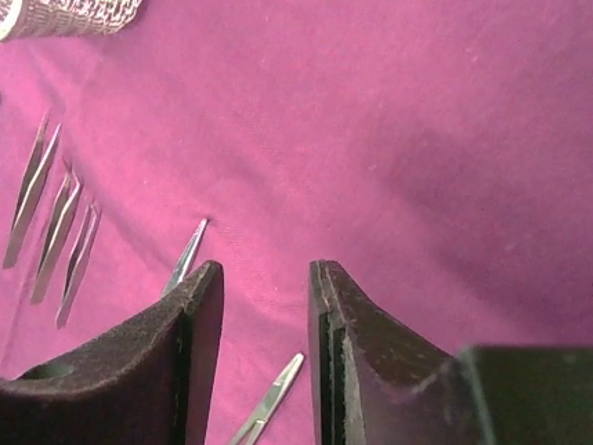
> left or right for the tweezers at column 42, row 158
left
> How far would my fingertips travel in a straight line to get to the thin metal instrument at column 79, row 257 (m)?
about 0.219 m
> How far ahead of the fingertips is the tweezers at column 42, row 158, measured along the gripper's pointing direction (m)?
about 0.170 m
